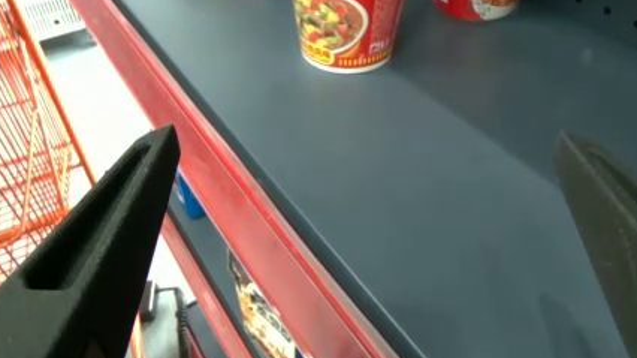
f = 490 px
### At what distance from the camera does the grey shelf at (458, 189) appear? Don't use digits.
Two hundred ninety-four millimetres.

### i need the depth for point (187, 340)
Don't use digits.
One thousand forty-four millimetres.

### Please compute the straight-line distance between the grey shelf at (458, 189) and point (573, 285). Don't use digits.
Eighty-one millimetres.

### I want to know how far point (214, 199) is from the camera. Don't use digits.
Three hundred forty-seven millimetres.

### Please tell me the depth of point (275, 0) as seen from the camera. Don't use digits.
Four hundred fifty-six millimetres.

### Depth to point (118, 186), please. Don't use digits.
One hundred one millimetres.

### How far is point (115, 240) from where the picture was taken? Don't use digits.
Eighty-nine millimetres.

### If I'm looking through this camera, how far away is point (130, 241)? Don't use digits.
Ninety-four millimetres.

